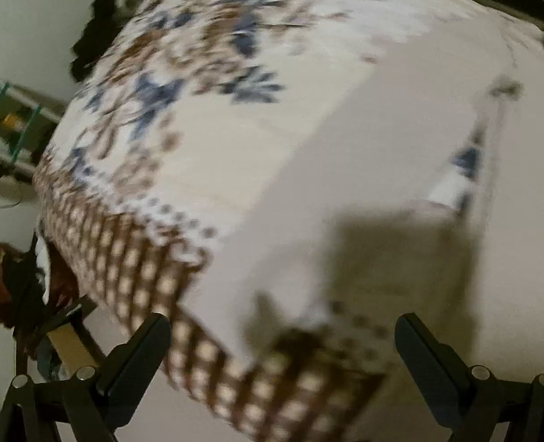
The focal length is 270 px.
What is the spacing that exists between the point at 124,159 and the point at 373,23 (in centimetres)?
34.6

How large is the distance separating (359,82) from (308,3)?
17.9cm

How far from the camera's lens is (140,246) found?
10.15 inches

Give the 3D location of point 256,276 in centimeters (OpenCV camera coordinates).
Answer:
(-1.2, 4.2, 20.7)

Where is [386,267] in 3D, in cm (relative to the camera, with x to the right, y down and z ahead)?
(8.2, 3.3, 18.2)

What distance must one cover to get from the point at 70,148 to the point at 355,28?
0.489 metres

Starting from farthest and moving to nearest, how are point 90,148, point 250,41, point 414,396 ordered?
point 90,148 > point 250,41 > point 414,396

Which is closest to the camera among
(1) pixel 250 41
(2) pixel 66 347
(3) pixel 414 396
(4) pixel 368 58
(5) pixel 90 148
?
(3) pixel 414 396

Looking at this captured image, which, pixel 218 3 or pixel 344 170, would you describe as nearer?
pixel 344 170

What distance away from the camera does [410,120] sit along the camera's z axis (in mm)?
201

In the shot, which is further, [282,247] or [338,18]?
[338,18]

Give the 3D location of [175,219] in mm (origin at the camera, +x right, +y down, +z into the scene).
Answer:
(-91, -2, 250)

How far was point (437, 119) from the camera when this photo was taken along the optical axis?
0.194 m

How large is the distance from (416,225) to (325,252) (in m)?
0.072

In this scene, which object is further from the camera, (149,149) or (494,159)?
(149,149)

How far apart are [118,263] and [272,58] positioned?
0.284m

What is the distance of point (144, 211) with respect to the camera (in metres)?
0.268

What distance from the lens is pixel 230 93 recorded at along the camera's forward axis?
0.272 meters

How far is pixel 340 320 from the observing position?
181mm

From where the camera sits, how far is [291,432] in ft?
0.562

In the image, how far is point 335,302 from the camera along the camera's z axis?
18.6cm

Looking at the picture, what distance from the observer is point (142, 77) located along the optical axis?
0.352 metres

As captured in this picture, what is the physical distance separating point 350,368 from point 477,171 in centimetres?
18.5
